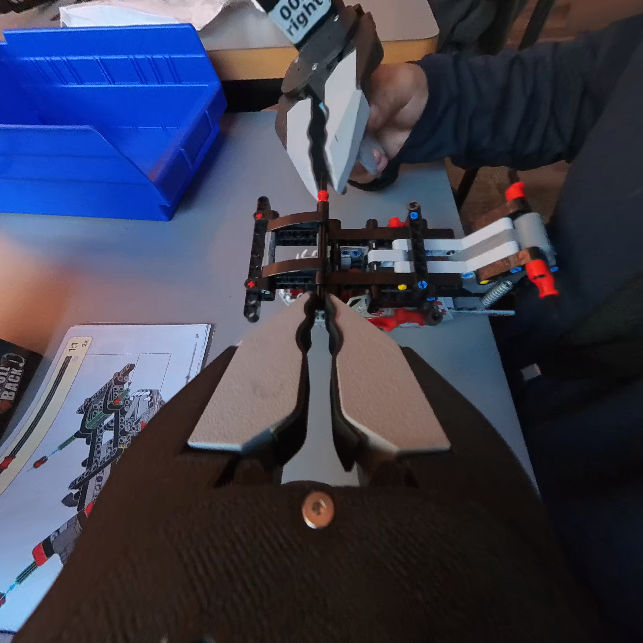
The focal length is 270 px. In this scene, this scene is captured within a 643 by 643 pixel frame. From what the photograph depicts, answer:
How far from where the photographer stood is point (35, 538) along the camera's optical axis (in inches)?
6.14

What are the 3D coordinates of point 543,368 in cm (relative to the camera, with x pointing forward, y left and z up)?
(19.5, -16.0, -3.4)

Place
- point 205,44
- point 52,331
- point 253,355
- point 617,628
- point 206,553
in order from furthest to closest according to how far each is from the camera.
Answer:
1. point 205,44
2. point 52,331
3. point 617,628
4. point 253,355
5. point 206,553

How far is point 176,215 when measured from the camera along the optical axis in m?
0.31

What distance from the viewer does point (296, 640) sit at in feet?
0.12

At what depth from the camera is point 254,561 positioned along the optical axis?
4.4cm

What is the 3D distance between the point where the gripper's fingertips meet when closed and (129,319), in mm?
196

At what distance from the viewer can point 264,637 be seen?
37 mm

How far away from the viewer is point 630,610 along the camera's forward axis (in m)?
0.12

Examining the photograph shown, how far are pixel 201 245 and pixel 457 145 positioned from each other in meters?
0.28

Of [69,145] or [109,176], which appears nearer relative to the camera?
[69,145]

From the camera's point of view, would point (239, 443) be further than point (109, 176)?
No

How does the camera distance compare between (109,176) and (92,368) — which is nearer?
(92,368)

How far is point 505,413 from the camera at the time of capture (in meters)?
0.19

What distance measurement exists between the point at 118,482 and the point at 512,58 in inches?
15.71

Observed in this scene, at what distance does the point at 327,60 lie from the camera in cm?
19.4

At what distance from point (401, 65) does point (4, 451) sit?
0.41m

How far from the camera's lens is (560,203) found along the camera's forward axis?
19.3 cm

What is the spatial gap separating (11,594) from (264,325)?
20.5cm

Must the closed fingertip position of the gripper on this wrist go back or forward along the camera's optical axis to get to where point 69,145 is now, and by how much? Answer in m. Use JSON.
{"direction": "forward", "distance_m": 0.070}

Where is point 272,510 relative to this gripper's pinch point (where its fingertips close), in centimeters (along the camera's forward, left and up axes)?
(-10.3, 0.9, -5.0)

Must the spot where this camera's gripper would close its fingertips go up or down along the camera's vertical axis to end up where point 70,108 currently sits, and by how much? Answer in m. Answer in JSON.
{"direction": "up", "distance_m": 0.290}

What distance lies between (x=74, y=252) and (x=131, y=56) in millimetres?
256

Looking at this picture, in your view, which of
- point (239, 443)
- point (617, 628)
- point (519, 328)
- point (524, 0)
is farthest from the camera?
point (524, 0)

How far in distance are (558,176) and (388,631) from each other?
1.88m

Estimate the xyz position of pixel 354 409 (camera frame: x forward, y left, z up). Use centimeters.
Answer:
(7.3, -0.9, -2.4)

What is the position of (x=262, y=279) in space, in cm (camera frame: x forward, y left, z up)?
(15.4, 3.4, 2.4)
